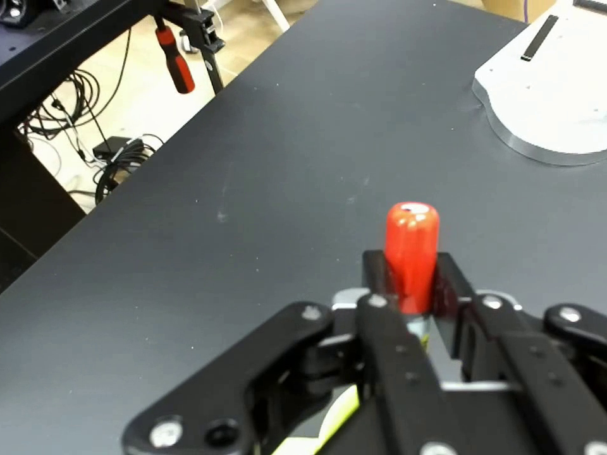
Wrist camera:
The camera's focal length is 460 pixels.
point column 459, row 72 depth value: 21 in
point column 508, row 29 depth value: 22 in
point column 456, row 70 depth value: 21 in
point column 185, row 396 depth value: 4 in
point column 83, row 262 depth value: 17 in
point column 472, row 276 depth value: 15 in
